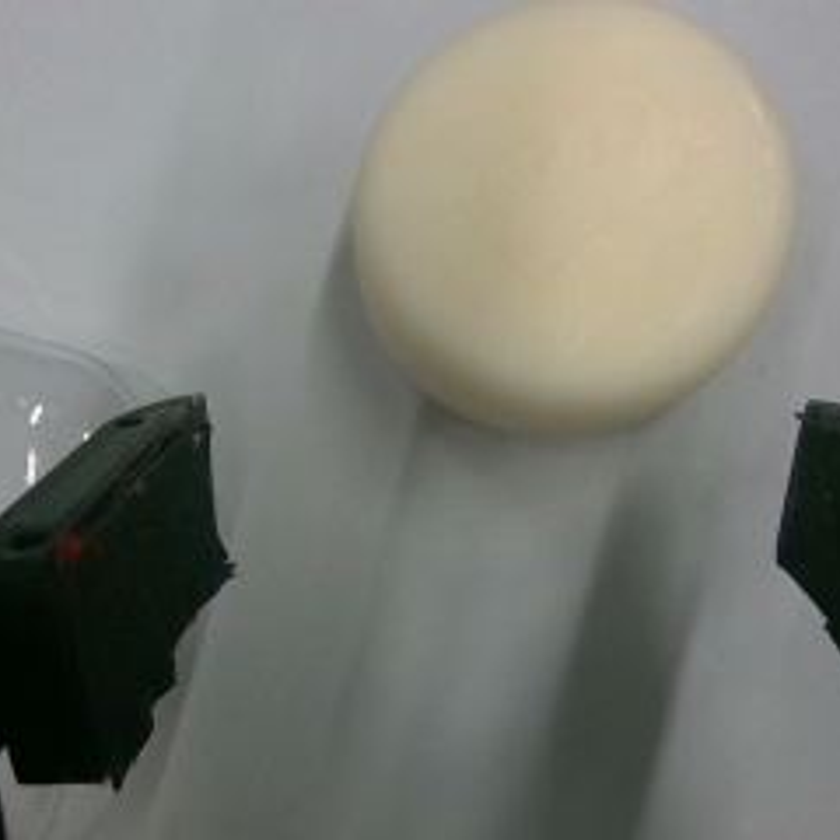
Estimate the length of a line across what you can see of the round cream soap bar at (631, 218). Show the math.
Physical size ≈ 6.2 cm
Endpoints: (355, 218), (792, 218)
Size in pixels = 792 − 355 = 437 px
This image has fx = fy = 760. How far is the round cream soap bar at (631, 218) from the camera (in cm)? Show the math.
Distance from the camera = focal length × physical size / size in pixels = 760 × 6.2 / 437 = 10.8 cm
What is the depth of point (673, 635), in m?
0.135
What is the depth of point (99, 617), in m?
0.069
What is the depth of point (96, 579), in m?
0.068
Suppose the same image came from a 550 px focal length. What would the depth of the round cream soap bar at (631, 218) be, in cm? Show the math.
Distance from the camera = focal length × physical size / size in pixels = 550 × 6.2 / 437 = 7.8 cm
